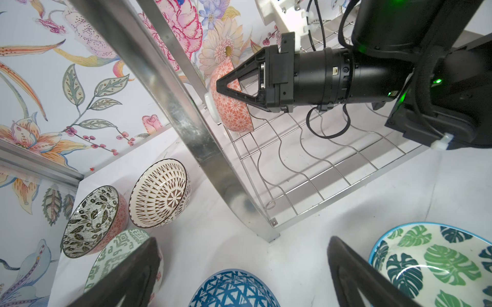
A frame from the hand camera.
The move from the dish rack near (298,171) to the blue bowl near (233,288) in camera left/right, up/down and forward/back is 10.5 cm to the left, 12.6 cm down and 8.0 cm back.
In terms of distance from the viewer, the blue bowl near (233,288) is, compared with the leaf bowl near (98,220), closer.
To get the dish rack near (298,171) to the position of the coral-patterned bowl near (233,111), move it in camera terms 10.7 cm to the left, 8.6 cm up and 4.0 cm back.
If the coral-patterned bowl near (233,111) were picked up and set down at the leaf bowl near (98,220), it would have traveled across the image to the left.
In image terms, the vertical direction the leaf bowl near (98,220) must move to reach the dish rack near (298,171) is up.
